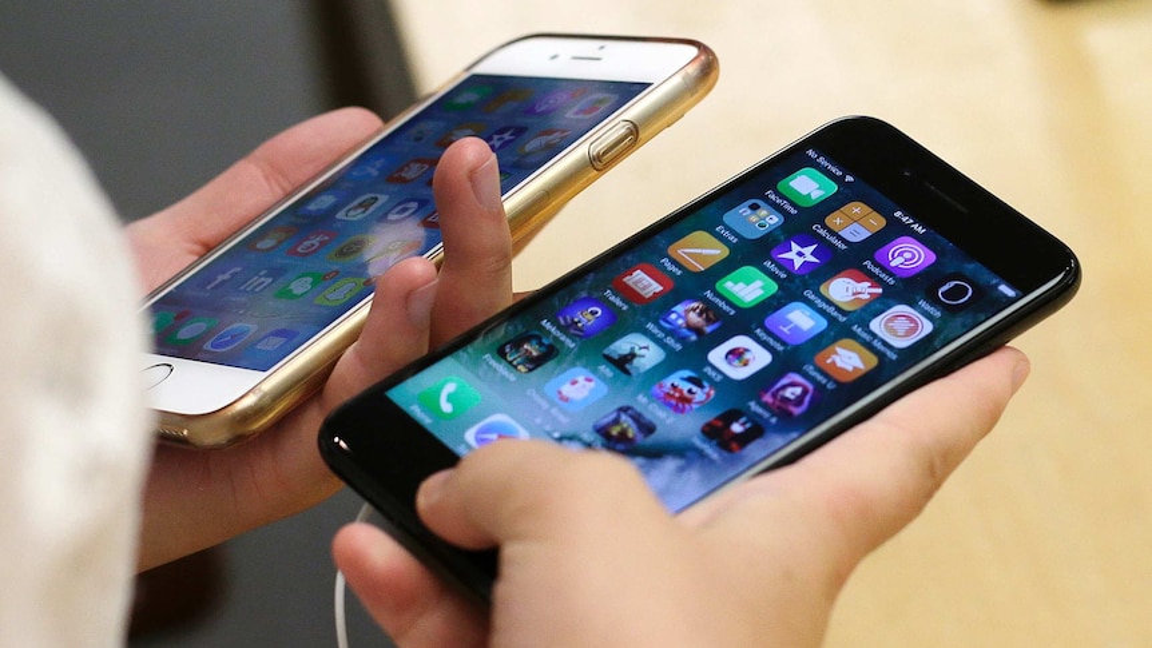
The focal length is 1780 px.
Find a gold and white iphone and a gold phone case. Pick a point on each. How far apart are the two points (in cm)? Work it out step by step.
Gold and white iphone: pixel (390, 215), depth: about 38.9 cm
Gold phone case: pixel (519, 219), depth: about 37.3 cm
Difference across the image: about 2.9 cm
Depth difference = 38.9 - 37.3 = 1.6 cm
Straight-line distance = sqrt(difference across the image^2 + depth difference^2) = sqrt(2.9^2 + 1.6^2) = 3.3 cm
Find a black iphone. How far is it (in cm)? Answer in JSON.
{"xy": [722, 332], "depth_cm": 31.9}
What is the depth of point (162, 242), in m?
0.43
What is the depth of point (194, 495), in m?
0.38
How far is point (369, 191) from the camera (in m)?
0.40
